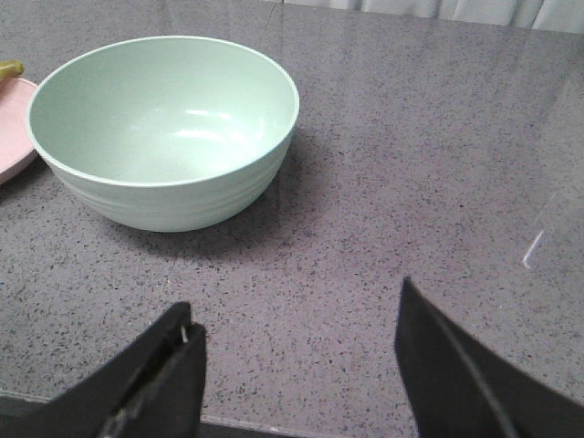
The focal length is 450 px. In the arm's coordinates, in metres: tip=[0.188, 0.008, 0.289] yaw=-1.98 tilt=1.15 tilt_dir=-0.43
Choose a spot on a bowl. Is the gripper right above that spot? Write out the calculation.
Bowl: pixel (165, 130)
Spot straight below the gripper: below the image
Gap right in the image ≈ -0.117 m
Gap up in the image ≈ 0.302 m
Image right, in the arm's axes = (cos(yaw), sin(yaw)) = (cos(-1.98), sin(-1.98)) = (-0.398, -0.917)
Image up, in the arm's axes = (-sin(yaw), cos(yaw)) = (0.917, -0.398)
Move = gap right * image right + gap up * image up = -0.117 * (-0.398, -0.917) + 0.302 * (0.917, -0.398) = (0.324, -0.013) m
New position = tip + move = (0.188, 0.008) + (0.324, -0.013) = (0.512, -0.005) m
Distance to move = sqrt(0.324^2 + (-0.013)^2) = 0.324 m
Lined up (within 0.02 m)? 0.324 >= 0.02, so no
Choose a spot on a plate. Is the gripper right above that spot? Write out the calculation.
Plate: pixel (16, 150)
Spot straight below the gripper: below the image
Gap right in the image ≈ -0.253 m
Gap up in the image ≈ 0.283 m
Image right, in the arm's axes = (cos(yaw), sin(yaw)) = (cos(-1.98), sin(-1.98)) = (-0.398, -0.917)
Image up, in the arm's axes = (-sin(yaw), cos(yaw)) = (0.917, -0.398)
Move = gap right * image right + gap up * image up = -0.253 * (-0.398, -0.917) + 0.283 * (0.917, -0.398) = (0.360, 0.119) m
New position = tip + move = (0.188, 0.008) + (0.360, 0.119) = (0.548, 0.127) m
Distance to move = sqrt(0.360^2 + 0.119^2) = 0.379 m
Lined up (within 0.02 m)? 0.379 >= 0.02, so no
